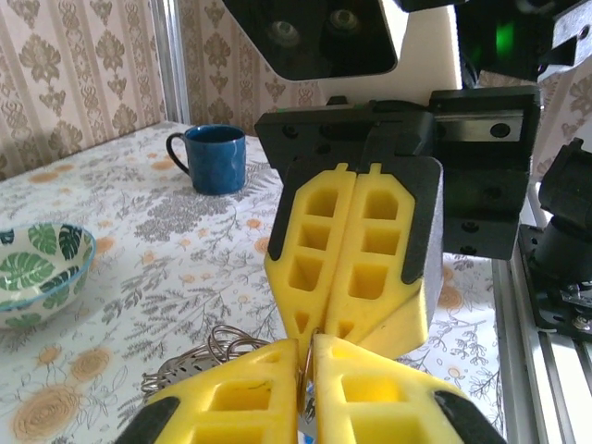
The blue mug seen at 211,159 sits 50.5 cm from the camera.
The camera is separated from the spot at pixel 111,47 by 69.3 cm.
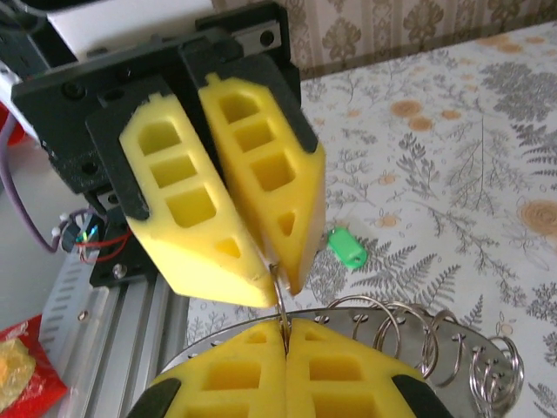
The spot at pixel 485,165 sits 34.5 cm from the camera.
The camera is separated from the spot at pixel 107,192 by 13.6 cm.
